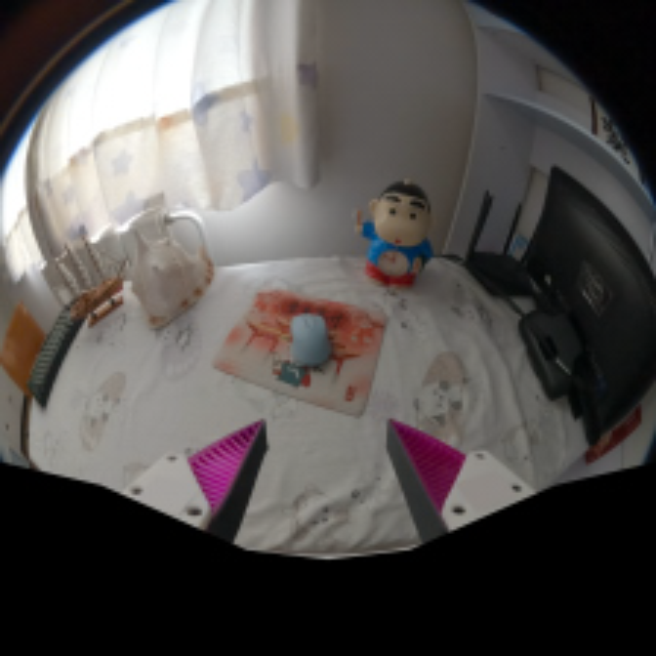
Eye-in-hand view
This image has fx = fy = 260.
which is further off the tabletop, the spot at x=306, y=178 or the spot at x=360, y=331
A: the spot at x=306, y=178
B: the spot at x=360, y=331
A
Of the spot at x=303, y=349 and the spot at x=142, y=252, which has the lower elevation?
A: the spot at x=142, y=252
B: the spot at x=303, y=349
B
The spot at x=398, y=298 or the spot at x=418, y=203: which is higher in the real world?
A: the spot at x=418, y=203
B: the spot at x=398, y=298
A
